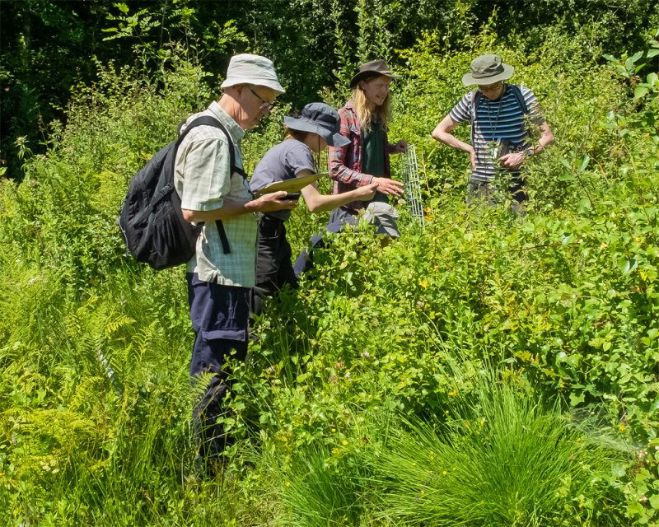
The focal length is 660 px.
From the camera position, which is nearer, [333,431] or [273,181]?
[333,431]

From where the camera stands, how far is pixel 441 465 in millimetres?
2654

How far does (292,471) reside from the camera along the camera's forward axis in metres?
2.94

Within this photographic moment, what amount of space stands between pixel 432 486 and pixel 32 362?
2.42 m

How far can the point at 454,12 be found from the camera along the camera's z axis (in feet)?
47.6

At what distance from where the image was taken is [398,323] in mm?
3232

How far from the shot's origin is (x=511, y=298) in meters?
3.01

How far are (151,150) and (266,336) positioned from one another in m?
3.13

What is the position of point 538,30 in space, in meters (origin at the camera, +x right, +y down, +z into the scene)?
(4.87, -5.44, 15.43)

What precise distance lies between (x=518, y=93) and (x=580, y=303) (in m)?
3.01

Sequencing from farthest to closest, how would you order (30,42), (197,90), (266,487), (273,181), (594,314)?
(30,42) → (197,90) → (273,181) → (266,487) → (594,314)

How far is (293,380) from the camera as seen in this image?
3.60 m

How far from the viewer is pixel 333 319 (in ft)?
11.1

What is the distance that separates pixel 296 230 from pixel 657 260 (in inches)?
121

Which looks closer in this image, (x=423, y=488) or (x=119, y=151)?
(x=423, y=488)

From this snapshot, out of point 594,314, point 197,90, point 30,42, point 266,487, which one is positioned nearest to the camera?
point 594,314

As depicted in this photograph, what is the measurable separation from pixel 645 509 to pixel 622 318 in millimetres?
657

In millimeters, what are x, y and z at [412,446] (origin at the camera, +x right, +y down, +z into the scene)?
(347, 767, 2771)

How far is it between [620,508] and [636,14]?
629 inches

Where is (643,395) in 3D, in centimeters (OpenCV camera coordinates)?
(104, 44, 220)

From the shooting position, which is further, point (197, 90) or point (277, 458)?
point (197, 90)

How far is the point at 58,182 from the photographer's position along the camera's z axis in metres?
5.76

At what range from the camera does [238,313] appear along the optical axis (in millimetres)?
3154
